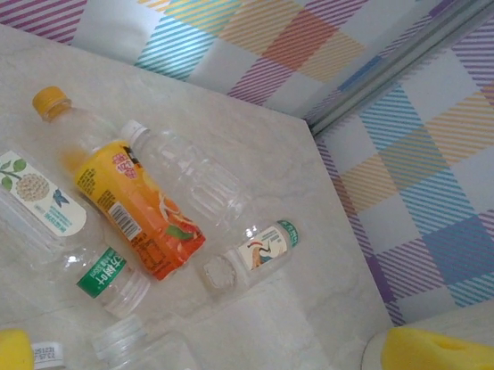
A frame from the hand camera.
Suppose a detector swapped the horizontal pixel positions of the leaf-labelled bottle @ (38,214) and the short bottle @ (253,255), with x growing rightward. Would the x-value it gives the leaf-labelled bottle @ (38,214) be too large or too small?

too large

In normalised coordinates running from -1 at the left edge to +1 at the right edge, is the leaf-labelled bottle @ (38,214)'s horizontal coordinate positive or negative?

negative

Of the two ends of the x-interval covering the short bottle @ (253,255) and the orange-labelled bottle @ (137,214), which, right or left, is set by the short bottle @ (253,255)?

right

